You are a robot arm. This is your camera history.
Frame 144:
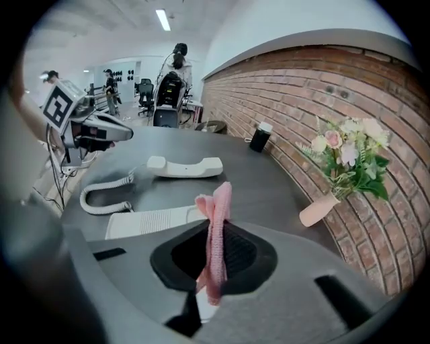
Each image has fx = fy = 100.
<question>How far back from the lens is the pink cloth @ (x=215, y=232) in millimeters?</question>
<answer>92 millimetres.</answer>
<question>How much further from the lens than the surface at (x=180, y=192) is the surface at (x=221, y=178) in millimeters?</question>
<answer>73 millimetres.</answer>
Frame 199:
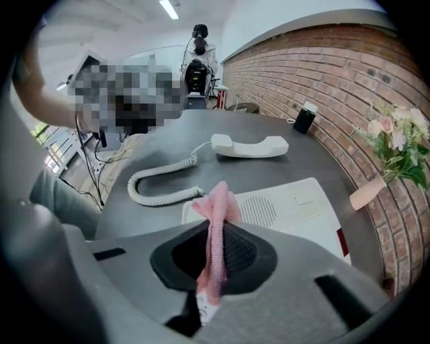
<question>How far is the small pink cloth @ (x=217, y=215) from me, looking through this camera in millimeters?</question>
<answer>99 millimetres.</answer>
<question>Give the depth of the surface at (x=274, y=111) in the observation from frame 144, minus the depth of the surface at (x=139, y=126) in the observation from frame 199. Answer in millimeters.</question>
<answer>366 millimetres.</answer>
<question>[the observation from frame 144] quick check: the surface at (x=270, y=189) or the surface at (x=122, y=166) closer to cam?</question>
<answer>The surface at (x=122, y=166).</answer>
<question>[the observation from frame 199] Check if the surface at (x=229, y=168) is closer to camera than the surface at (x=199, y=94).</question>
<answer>Yes.</answer>
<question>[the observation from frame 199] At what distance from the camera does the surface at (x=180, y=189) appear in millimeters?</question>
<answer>176 millimetres.</answer>
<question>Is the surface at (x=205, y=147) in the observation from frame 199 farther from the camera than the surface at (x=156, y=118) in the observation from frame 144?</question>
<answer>No.</answer>
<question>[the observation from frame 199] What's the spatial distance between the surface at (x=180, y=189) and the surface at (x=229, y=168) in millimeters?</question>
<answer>113 millimetres.</answer>
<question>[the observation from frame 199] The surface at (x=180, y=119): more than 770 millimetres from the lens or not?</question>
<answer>No.</answer>
